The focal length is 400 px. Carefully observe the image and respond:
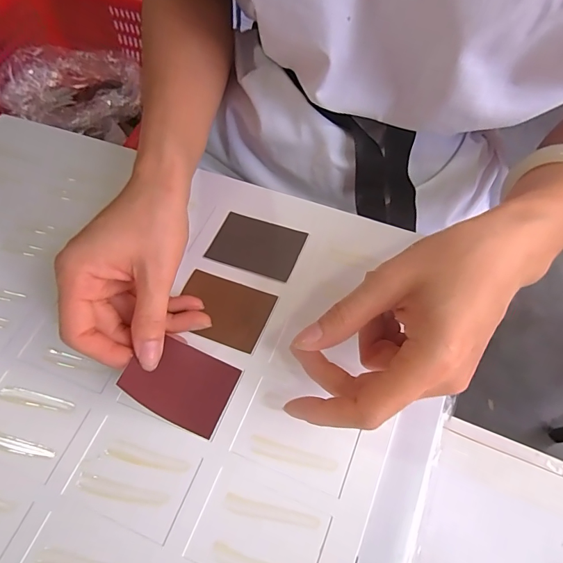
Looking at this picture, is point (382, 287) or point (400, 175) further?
point (400, 175)

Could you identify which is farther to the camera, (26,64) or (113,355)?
(26,64)

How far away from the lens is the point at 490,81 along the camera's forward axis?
0.240 meters

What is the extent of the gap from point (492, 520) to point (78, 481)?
0.258 meters

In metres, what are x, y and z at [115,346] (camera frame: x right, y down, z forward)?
(-0.101, 0.040, 0.241)

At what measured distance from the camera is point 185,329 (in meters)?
0.272

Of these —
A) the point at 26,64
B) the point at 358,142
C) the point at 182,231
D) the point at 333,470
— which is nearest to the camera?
the point at 333,470

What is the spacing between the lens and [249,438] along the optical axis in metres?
0.239

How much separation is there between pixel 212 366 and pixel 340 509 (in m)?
0.116

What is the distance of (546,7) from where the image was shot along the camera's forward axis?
0.195 m

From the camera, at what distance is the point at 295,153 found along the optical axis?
1.129ft

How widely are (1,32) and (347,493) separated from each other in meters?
0.805

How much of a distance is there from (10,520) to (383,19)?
0.359m

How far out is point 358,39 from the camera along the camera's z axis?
0.261m

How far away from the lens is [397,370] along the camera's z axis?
0.179 metres

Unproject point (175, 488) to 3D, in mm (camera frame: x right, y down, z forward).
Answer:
(-62, 123, 226)

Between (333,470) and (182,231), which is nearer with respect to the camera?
(333,470)

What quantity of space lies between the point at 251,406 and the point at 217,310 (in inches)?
2.83

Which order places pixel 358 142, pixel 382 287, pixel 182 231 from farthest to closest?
pixel 358 142, pixel 182 231, pixel 382 287

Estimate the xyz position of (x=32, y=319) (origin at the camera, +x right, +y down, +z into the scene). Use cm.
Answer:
(-18.0, 2.9, 29.0)

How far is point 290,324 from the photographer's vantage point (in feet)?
0.909

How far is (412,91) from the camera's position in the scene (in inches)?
10.56

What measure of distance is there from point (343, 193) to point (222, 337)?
16.5 cm
